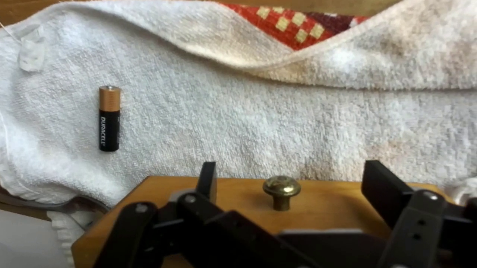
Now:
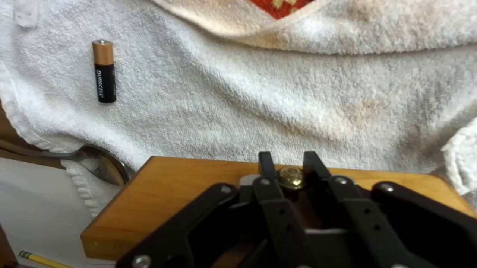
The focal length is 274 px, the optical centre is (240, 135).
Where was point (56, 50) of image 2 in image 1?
[59, 95]
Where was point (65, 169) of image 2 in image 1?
[50, 221]
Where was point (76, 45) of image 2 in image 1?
[81, 90]
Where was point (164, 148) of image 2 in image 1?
hidden
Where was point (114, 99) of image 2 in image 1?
[117, 148]
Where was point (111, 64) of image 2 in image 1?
[117, 111]
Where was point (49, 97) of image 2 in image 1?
[43, 144]
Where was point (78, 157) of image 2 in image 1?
[67, 208]
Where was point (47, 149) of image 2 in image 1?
[33, 200]
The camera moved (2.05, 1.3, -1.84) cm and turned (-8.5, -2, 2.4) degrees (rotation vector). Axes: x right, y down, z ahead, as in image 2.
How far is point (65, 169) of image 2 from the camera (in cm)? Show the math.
Match in image 1: (50, 221)
Lens distortion: small
Without the rotation = (50, 221) rotated by (8.5, 2, -2.4) degrees = (73, 184)
Disparity in y = 184 - 169 = 15 px
Pixels from centre = 184 - 135 = 49 px
Depth = (focal length * move down - pixels from centre * move ahead) / disparity = (274 * 1.3 - 49 * (-1.84)) / 15 = (356.2 - (-90.16)) / 15 = 446.36 / 15 = 29.8 cm
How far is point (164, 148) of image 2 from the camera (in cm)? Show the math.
Match in image 1: hidden, so can't triangulate
Depth: about 25.2 cm
